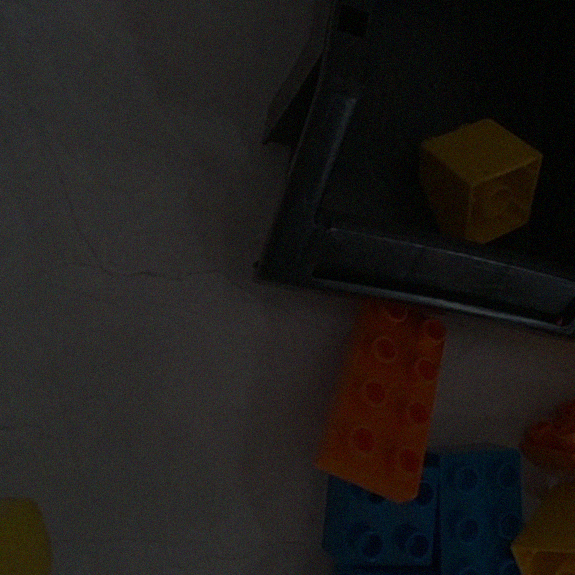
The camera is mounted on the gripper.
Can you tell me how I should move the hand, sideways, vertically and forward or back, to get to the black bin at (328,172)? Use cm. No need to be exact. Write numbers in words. One centimetre left, three centimetres up, nine centimetres forward
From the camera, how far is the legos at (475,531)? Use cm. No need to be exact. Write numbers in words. Twenty centimetres
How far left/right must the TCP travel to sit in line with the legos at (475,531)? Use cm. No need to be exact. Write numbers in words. Four centimetres right
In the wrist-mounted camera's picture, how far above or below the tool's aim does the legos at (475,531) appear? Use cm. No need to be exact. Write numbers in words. Nine centimetres down
